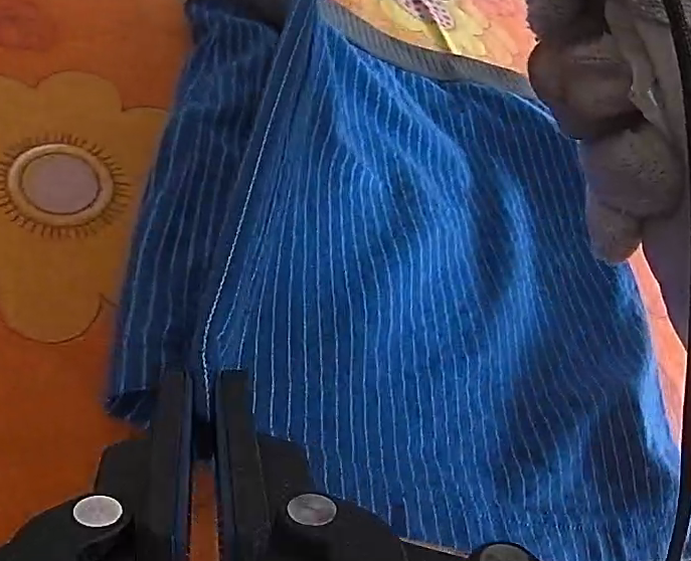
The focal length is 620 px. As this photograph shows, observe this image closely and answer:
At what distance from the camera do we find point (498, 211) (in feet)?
0.770

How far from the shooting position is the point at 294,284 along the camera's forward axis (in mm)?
175

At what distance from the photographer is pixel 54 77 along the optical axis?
192 millimetres

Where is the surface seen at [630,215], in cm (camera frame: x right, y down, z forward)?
(7.4, -1.5, 14.7)

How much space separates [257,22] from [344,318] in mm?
133

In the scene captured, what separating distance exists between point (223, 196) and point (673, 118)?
12.7 centimetres

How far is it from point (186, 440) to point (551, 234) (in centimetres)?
18.9

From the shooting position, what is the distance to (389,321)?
0.185 meters

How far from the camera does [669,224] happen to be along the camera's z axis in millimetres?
139

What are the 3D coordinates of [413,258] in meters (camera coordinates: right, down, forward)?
(0.022, -0.007, 0.199)

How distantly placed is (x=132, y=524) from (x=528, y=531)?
137mm

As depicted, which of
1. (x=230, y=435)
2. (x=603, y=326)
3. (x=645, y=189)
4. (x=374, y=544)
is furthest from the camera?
(x=603, y=326)

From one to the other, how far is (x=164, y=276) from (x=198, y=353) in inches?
1.02

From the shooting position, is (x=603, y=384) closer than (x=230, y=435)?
No

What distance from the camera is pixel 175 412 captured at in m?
0.101

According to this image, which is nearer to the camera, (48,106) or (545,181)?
(48,106)

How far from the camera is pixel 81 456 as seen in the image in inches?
5.26

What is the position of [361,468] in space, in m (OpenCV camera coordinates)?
(0.006, 0.049, 0.159)

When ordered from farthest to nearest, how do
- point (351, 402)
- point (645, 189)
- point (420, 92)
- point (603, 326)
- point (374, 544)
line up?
1. point (420, 92)
2. point (603, 326)
3. point (351, 402)
4. point (645, 189)
5. point (374, 544)

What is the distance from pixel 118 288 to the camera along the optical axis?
163 millimetres

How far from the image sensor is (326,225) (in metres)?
0.188

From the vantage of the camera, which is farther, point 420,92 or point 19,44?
point 420,92

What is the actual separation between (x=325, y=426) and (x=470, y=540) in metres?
0.055
